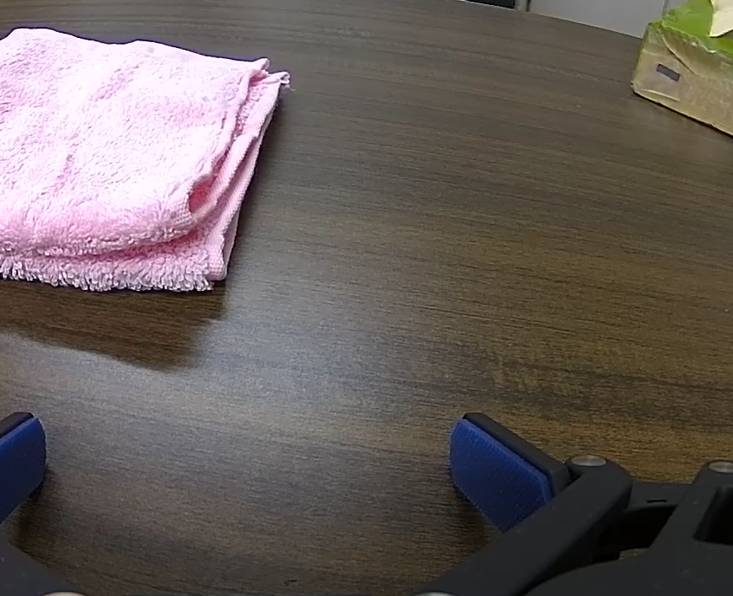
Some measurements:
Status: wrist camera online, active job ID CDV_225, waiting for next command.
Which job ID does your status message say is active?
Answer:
The active job ID is CDV_225.
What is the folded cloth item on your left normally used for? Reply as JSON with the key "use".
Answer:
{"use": "drying or wiping things"}
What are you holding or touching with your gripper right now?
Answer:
Nothing; my gripper is open and its fingers are empty.
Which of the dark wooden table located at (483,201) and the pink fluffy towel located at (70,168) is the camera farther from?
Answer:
The dark wooden table
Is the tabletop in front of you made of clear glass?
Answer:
No, the tabletop has a dark brown wood-grain surface.
